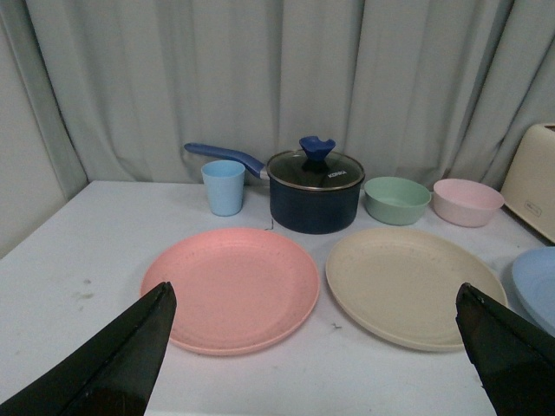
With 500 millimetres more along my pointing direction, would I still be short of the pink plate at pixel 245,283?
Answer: no
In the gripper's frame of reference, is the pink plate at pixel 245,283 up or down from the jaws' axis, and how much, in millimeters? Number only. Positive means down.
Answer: +248
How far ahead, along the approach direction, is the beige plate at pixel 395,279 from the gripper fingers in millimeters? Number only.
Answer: 292
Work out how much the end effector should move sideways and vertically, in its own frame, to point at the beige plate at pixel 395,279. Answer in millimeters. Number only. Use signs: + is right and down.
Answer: [+157, +251]
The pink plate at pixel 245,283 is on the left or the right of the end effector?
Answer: left
